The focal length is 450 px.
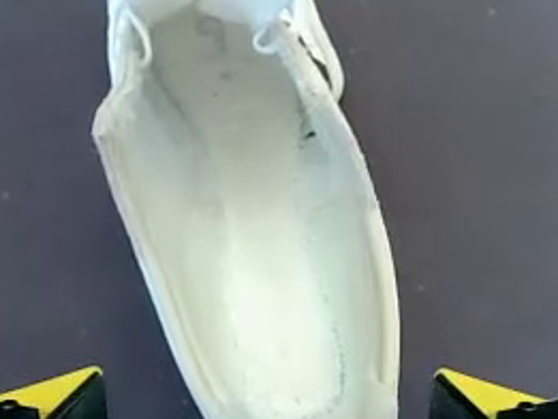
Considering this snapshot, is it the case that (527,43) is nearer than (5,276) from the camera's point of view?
No

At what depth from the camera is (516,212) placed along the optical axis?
0.225 metres

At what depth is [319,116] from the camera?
0.127 m

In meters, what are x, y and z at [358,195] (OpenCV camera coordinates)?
(0.024, -0.004, 0.134)

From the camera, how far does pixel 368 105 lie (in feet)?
0.769

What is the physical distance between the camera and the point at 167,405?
209mm

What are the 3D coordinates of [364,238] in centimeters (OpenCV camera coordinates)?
(2.7, 0.9, 13.9)

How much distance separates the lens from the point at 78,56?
0.788 feet

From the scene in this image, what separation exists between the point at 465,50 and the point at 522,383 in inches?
7.66

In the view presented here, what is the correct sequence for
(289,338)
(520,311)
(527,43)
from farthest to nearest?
(527,43)
(520,311)
(289,338)

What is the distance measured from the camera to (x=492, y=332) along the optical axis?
0.705 feet

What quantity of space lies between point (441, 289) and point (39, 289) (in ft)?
0.702

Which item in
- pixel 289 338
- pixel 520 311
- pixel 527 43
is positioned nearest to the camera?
pixel 289 338

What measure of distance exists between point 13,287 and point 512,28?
0.338 metres

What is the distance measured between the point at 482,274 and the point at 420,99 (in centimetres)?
10.1

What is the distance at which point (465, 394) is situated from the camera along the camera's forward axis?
90mm

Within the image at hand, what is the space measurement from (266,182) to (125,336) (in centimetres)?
10.7

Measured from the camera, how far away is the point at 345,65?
0.781 feet

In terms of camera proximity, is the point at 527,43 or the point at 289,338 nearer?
the point at 289,338

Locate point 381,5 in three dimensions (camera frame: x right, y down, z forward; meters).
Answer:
(0.062, -0.122, 0.245)

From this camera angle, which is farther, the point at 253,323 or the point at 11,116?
the point at 11,116

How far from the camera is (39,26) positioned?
0.245 metres

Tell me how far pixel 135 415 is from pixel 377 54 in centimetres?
23.6
